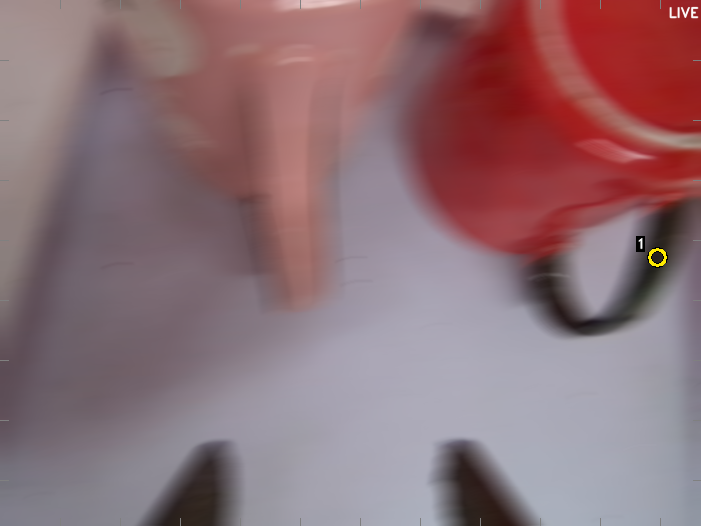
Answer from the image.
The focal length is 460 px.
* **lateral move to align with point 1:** right 0.096 m
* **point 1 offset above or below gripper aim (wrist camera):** up 0.015 m
